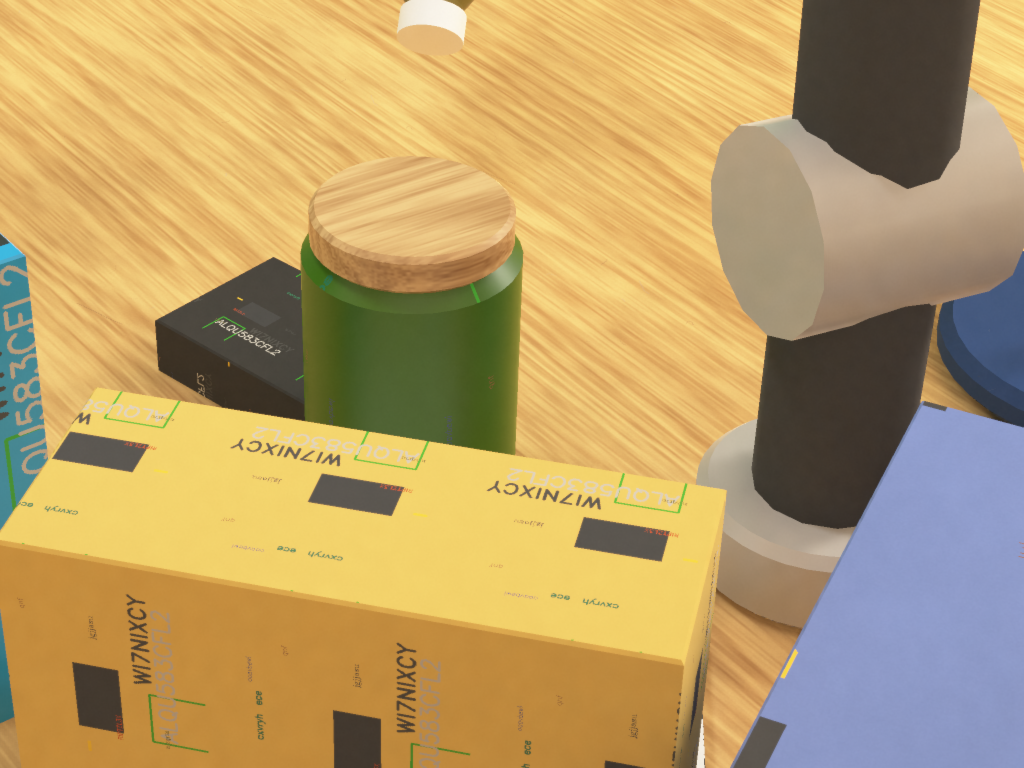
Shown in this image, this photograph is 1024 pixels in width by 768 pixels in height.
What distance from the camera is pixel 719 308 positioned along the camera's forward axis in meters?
0.98

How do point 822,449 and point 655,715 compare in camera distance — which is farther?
point 822,449

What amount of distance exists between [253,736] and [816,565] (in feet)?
1.09

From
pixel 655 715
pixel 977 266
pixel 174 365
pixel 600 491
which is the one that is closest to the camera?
pixel 655 715

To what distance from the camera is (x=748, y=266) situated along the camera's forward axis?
0.75 metres

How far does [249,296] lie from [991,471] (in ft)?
1.49

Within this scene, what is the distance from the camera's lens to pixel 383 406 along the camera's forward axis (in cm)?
78.9

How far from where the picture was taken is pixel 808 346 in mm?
759

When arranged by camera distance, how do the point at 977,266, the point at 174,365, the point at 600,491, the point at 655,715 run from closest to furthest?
the point at 655,715 → the point at 600,491 → the point at 977,266 → the point at 174,365

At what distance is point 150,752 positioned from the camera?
1.655 feet

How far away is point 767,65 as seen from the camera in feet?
3.83

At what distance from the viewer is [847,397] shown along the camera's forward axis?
2.506 feet

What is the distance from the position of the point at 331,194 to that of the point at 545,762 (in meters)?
0.35

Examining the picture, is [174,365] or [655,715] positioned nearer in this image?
[655,715]

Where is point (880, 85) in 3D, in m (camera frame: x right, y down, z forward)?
(0.115, -0.094, 0.697)

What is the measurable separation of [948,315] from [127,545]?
0.54 m

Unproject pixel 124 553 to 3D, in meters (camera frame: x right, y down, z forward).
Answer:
(-0.083, 0.036, 0.476)

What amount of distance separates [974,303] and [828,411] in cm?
20.9

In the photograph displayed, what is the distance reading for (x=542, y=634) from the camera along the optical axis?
45.9 cm

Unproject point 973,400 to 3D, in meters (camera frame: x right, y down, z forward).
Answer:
(0.192, 0.007, 0.925)

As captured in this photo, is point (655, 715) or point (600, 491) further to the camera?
point (600, 491)

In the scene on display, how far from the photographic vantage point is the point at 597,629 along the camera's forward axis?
46.1cm

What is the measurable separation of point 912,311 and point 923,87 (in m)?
0.09
